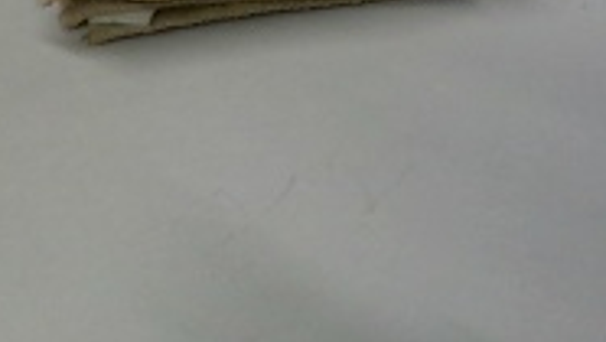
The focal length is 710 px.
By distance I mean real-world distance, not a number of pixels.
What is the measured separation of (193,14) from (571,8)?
9.4 centimetres

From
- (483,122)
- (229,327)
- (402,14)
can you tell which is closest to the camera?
(229,327)

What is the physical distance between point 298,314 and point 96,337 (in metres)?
0.042

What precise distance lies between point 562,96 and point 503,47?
0.019 m

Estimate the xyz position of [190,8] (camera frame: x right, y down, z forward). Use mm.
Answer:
(-31, -45, 191)

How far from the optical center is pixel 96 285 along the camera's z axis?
0.151 m

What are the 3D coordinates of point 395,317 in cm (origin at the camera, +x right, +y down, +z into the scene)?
(1.7, 2.8, 13.9)

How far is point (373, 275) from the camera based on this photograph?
0.144 metres

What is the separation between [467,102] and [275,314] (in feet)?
0.215

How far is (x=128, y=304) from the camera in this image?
0.148m

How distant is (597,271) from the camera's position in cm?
13.9

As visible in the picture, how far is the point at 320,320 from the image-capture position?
140mm

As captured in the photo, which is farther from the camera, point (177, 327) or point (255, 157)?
point (255, 157)

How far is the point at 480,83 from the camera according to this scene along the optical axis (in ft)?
0.555

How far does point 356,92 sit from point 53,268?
82 millimetres

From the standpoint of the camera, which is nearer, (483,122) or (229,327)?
(229,327)

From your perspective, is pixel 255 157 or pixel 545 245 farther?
pixel 255 157

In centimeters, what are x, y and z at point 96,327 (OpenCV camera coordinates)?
(-4.4, 3.3, 14.5)

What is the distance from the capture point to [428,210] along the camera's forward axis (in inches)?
5.97

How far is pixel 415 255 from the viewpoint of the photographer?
0.146 meters

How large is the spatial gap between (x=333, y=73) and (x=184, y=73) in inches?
1.56

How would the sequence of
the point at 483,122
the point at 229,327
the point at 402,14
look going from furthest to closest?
1. the point at 402,14
2. the point at 483,122
3. the point at 229,327

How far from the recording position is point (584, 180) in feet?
0.494
